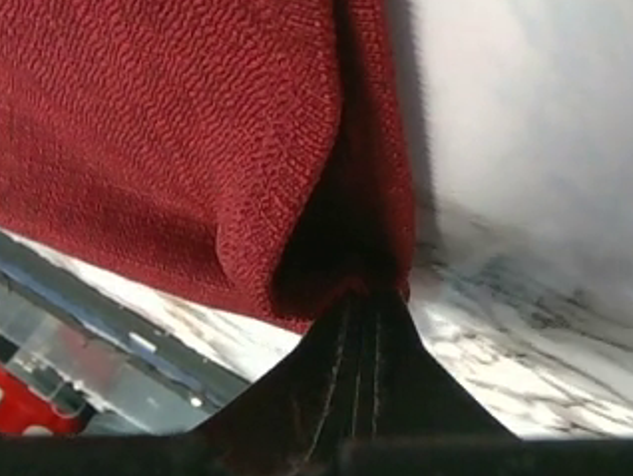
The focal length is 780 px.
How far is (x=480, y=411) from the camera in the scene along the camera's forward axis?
86mm

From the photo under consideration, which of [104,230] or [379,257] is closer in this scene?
[379,257]

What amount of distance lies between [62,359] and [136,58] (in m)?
0.679

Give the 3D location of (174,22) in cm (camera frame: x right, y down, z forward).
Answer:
(-1.9, -3.0, 10.9)

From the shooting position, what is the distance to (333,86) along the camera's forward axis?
0.100 metres

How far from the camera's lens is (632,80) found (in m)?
0.075

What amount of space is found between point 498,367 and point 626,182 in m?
0.080

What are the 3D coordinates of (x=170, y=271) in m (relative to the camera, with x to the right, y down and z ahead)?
(-0.032, 0.007, 0.180)

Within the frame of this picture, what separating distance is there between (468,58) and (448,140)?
0.057 feet

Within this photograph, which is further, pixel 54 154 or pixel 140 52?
pixel 54 154

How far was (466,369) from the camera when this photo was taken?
17.2 centimetres

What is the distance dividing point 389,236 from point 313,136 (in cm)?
2.7

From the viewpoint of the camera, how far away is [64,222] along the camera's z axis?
0.192m

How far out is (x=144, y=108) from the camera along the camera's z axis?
0.133 meters

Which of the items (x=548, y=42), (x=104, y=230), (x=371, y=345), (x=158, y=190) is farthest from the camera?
(x=104, y=230)

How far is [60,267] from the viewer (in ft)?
1.249

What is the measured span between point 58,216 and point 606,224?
0.136 m

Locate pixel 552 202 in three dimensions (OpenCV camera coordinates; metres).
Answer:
(0.031, -0.005, 0.101)

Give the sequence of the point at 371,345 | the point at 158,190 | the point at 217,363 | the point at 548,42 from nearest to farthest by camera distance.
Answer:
the point at 548,42
the point at 371,345
the point at 158,190
the point at 217,363

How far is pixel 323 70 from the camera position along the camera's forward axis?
0.322 ft

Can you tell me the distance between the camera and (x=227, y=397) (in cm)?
39.6

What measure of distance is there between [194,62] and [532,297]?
6.5 centimetres
